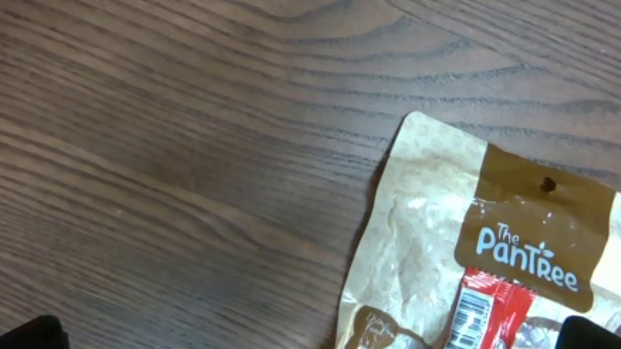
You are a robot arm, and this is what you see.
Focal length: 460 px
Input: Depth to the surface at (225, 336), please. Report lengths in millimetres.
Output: approximately 240 mm
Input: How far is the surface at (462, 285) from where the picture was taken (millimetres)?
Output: approximately 212 mm
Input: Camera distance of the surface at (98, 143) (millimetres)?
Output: approximately 232 mm
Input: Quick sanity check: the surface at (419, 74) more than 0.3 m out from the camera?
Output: no
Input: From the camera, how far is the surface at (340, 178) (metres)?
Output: approximately 0.236 m
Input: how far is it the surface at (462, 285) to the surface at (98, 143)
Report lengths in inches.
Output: approximately 7.5 in
